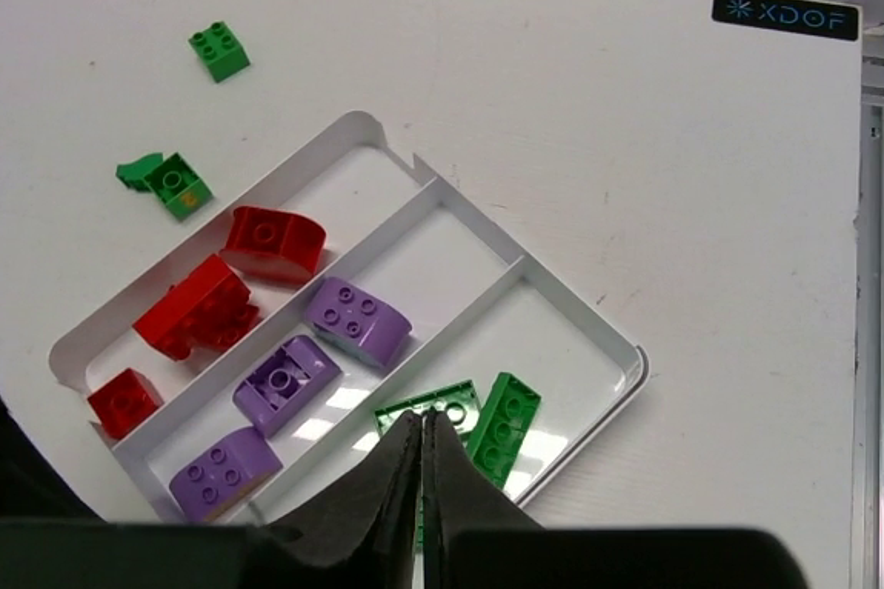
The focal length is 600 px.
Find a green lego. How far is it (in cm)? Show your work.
Position in the image: (219, 48)
Opposite edges: (205, 29), (234, 72)
Size in the image = sqrt((234 - 205)^2 + (72 - 29)^2) = 52 px
True size ≈ 3.8 cm
Distance = focal length * true size / size in the image = 600 * 3.8 / 52 = 43.8 cm
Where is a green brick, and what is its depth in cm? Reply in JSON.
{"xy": [508, 411], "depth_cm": 35.8}
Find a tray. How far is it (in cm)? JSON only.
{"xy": [488, 311], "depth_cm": 39.7}
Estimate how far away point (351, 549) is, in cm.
6.9
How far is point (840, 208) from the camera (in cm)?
41.4
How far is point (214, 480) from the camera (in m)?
0.352
